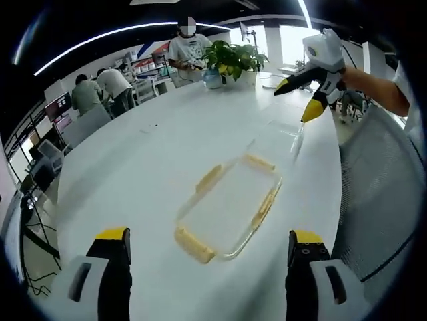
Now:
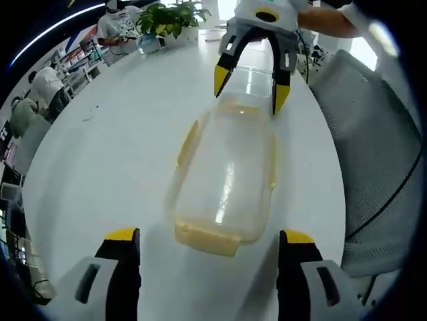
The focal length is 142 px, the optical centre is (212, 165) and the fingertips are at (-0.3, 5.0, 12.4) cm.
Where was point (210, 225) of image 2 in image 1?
[200, 236]
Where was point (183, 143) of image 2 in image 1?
[204, 176]
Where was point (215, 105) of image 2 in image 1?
[243, 155]
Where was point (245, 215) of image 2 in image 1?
[227, 239]
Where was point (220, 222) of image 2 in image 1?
[207, 237]
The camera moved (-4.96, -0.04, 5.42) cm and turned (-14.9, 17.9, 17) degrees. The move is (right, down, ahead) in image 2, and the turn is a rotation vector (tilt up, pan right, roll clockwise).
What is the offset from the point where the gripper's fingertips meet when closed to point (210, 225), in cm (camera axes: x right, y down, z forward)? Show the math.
In image 1: (200, 236)
Lens distortion: small
Corrected for the turn = (200, 236) rotated by (14.9, -17.9, -17) degrees = (172, 204)
Disparity in x = 172 - 210 = -38 px
Pixels from centre = 172 - 212 = -40 px
Depth = (focal length * move right - pixels from centre * move ahead) / disparity = (142 * (-4.96) - (-40) * 5.42) / (-38) = (-704.32 - (-216.8)) / (-38) = -487.52 / (-38) = 12.8 cm
Right of the camera ≈ -0.2 cm
Down from the camera ≈ 5.7 cm
Offset = (right, down, depth) - fingertips = (-0.2, 5.7, 12.8) - (-0.3, 5.0, 12.4) = (0.1, 0.7, 0.4) cm
Would closing now pinch that exact spot? yes
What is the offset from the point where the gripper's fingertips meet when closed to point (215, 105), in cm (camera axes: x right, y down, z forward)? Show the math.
In image 1: (243, 155)
Lens distortion: small
Corrected for the turn = (243, 155) rotated by (14.9, -17.9, -17) degrees = (189, 115)
Disparity in x = 189 - 215 = -26 px
Pixels from centre = 189 - 212 = -23 px
Depth = (focal length * move right - pixels from centre * move ahead) / disparity = (142 * (-4.96) - (-23) * 5.42) / (-26) = (-704.32 - (-124.66)) / (-26) = -579.66 / (-26) = 22.3 cm
Right of the camera ≈ 0.5 cm
Down from the camera ≈ -10.2 cm
Offset = (right, down, depth) - fingertips = (0.5, -10.2, 22.3) - (-0.3, 5.0, 12.4) = (0.8, -15.2, 9.9) cm
Would closing now pinch that exact spot? no
